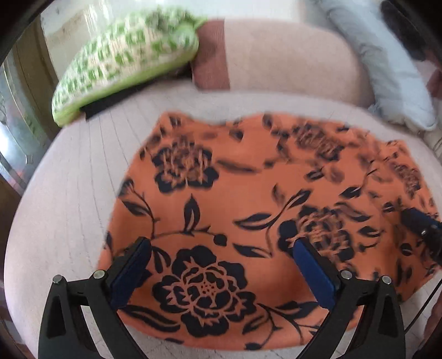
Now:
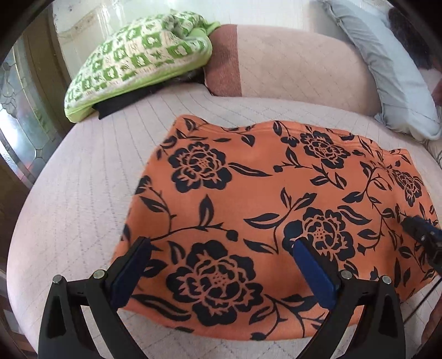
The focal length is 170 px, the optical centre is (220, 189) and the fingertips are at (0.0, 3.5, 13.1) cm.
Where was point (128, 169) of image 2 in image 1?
[113, 172]
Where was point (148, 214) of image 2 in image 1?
[130, 219]
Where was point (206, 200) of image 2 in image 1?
[191, 202]
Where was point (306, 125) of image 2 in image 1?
[297, 118]
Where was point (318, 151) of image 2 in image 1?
[311, 145]
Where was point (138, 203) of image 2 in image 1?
[120, 207]
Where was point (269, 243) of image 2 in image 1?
[262, 246]
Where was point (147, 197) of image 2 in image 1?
[130, 200]
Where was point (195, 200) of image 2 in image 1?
[180, 202]
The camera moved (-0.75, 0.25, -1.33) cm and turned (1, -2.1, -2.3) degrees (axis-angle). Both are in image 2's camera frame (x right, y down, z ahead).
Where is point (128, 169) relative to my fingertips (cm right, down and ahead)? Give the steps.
Match in image 1: (113, 172)
Lens distortion: too large to triangulate
Depth by eye ≈ 25.3 cm
Right of the camera ≈ -15.3 cm
Down from the camera ≈ -3.3 cm
Offset = (right, down, depth) - fingertips = (-15.3, -3.3, 25.3) - (0.0, 3.5, 13.1) = (-15.3, -6.8, 12.2) cm
Between the fingers? no
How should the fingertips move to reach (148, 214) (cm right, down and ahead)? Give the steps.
Match in image 1: (130, 219)
Lens distortion: too large to triangulate
Depth by eye ≈ 16.0 cm
Right of the camera ≈ -7.3 cm
Down from the camera ≈ 2.5 cm
Offset = (right, down, depth) - fingertips = (-7.3, 2.5, 16.0) - (0.0, 3.5, 13.1) = (-7.3, -1.0, 2.9) cm
Between the fingers? no
